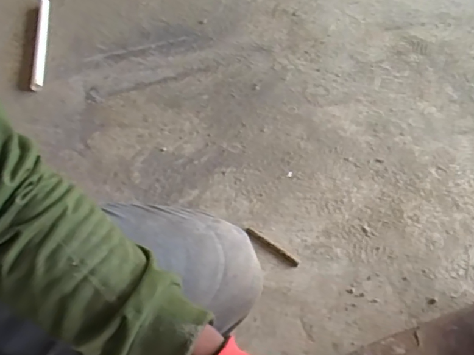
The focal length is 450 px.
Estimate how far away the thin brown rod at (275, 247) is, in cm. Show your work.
Edge pixels: (244, 228), (298, 266)
Physical size ≈ 11.0 cm
Apparent size = sqrt((298 - 244)^2 + (266 - 228)^2) = 66 px
Distance from the camera = focal length * physical size / apparent size = 450 * 11.0 / 66 = 75.0 cm
